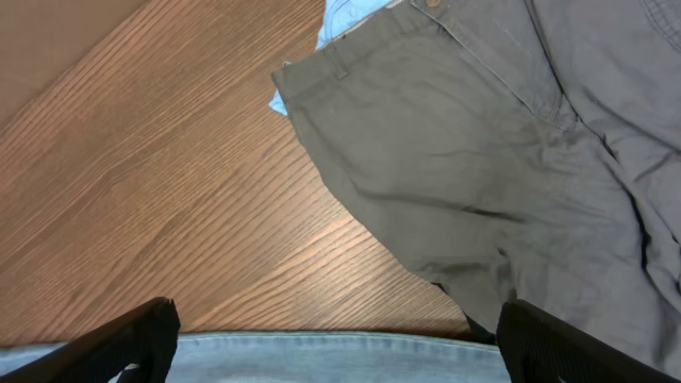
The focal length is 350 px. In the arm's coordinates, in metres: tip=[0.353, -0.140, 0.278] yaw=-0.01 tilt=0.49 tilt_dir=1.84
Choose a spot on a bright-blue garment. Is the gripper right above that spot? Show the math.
Bright-blue garment: pixel (338, 15)
Spot straight below the gripper: (376, 235)
Gap right in the picture ≈ -0.041 m
Gap up in the picture ≈ 0.239 m
Picture right, in the arm's axes = (cos(yaw), sin(yaw)) = (cos(-0.01), sin(-0.01)) = (1.000, -0.010)
Picture up, in the arm's axes = (-sin(yaw), cos(yaw)) = (0.010, 1.000)
Move = gap right * picture right + gap up * picture up = -0.041 * (1.000, -0.010) + 0.239 * (0.010, 1.000) = (-0.039, 0.239) m
Goal = tip + move = (0.353, -0.140) + (-0.039, 0.239) = (0.314, 0.099) m
Distance to move = sqrt((-0.039)^2 + 0.239^2) = 0.242 m
Lined up (within 0.02 m)? 0.242 >= 0.02, so no
